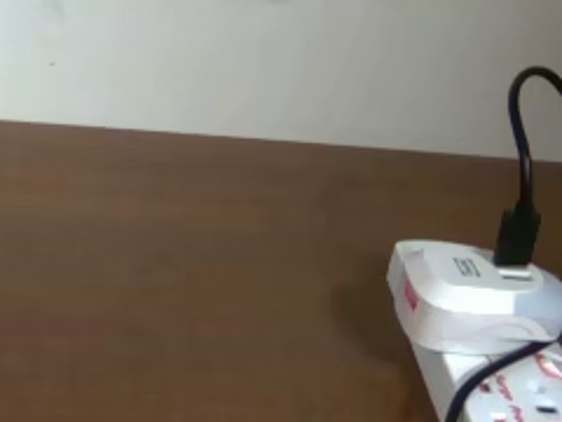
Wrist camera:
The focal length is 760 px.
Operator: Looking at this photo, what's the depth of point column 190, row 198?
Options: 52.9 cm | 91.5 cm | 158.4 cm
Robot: 52.9 cm
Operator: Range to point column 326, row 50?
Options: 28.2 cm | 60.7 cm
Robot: 60.7 cm
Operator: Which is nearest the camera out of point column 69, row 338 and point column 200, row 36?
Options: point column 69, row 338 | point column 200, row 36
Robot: point column 69, row 338
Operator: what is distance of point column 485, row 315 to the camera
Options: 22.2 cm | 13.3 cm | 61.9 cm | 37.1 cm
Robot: 37.1 cm
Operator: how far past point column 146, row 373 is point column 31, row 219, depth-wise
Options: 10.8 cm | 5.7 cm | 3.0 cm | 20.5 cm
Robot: 10.8 cm
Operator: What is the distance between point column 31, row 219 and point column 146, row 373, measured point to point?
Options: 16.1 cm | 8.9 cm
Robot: 16.1 cm
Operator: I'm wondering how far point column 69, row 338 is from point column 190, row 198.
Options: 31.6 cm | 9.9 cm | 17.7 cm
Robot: 17.7 cm
